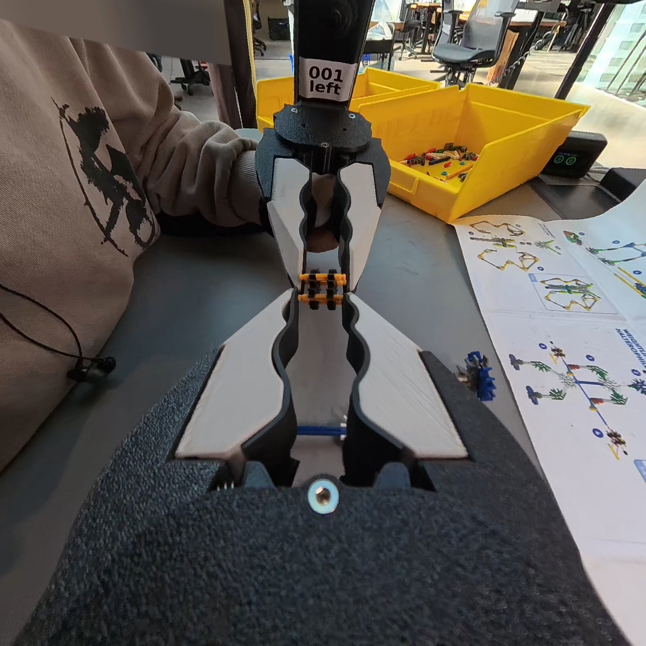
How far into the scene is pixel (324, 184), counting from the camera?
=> ~21.9 centimeters.
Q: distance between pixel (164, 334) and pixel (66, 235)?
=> ~10.3 centimeters.
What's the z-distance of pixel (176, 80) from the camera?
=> ~378.8 centimeters.
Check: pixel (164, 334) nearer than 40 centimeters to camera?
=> Yes.
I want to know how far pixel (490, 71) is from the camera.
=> ~357.9 centimeters.
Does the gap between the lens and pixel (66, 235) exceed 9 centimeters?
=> Yes.
